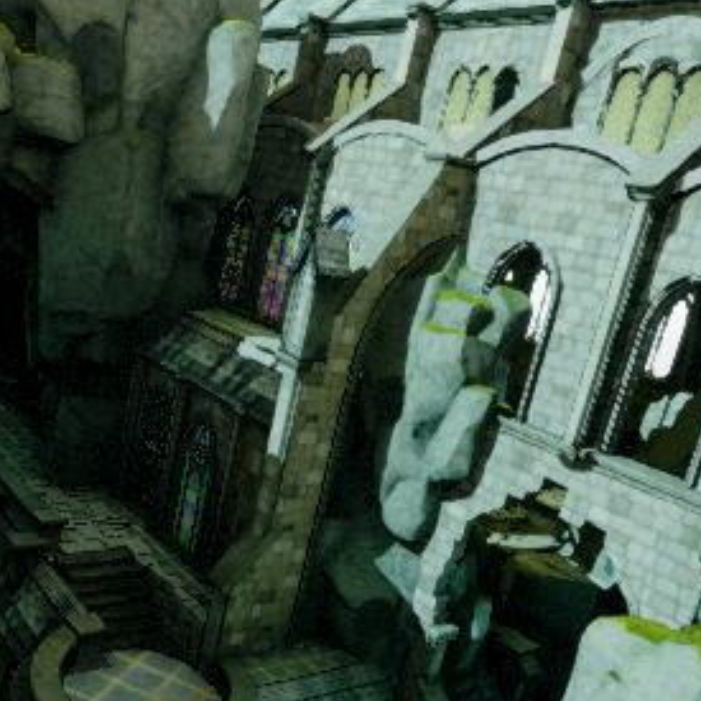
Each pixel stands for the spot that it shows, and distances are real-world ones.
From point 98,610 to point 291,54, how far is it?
24168 mm

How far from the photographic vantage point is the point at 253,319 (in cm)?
3041

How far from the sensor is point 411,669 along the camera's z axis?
78.8ft

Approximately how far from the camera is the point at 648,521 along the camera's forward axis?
63.7 ft

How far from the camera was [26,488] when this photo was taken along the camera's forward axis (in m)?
27.1

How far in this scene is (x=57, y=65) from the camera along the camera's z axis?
25.1 m

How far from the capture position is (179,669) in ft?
74.8

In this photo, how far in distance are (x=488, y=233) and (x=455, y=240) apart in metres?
0.92

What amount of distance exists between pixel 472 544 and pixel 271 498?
7109 mm

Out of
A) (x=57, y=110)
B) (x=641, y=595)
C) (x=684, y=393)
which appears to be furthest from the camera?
(x=684, y=393)

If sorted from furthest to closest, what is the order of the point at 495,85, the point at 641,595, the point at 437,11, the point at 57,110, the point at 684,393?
the point at 684,393 > the point at 437,11 > the point at 495,85 > the point at 57,110 > the point at 641,595

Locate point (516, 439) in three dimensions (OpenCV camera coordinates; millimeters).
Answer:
(4123, 2387, 22054)

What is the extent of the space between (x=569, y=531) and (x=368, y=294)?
18.3 metres

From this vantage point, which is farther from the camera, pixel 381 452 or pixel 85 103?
pixel 85 103

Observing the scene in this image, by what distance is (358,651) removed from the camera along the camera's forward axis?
969 inches

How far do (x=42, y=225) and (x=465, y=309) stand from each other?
1465 centimetres

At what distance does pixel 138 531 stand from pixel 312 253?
12717 millimetres

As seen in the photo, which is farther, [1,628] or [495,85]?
[495,85]

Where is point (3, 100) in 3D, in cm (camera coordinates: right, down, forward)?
(-1036, -740, 2339)

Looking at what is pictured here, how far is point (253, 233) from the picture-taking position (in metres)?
31.2

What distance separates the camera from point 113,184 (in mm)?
26108

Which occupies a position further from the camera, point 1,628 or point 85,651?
point 1,628

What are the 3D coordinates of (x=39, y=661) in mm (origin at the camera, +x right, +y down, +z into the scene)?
(-8186, 8186, 19945)
